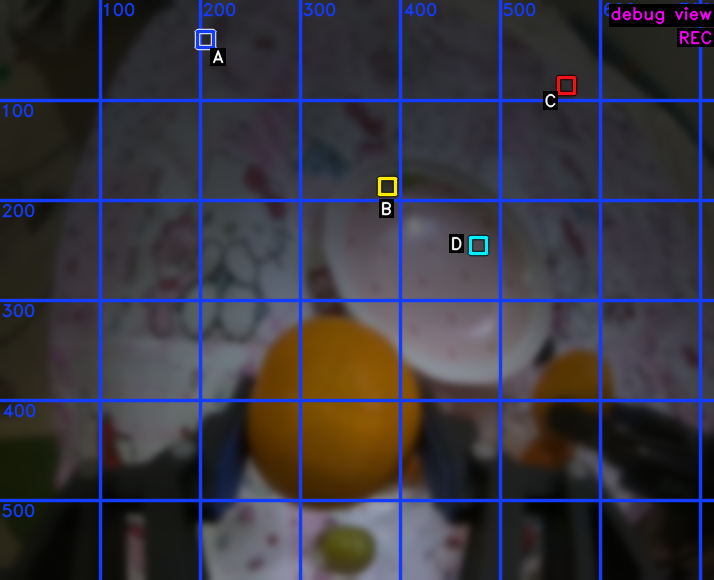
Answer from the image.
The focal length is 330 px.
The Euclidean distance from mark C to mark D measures 0.609 meters.
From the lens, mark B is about 0.270 meters away.
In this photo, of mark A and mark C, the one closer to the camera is mark A.
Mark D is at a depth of 0.289 meters.
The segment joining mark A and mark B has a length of 0.275 meters.
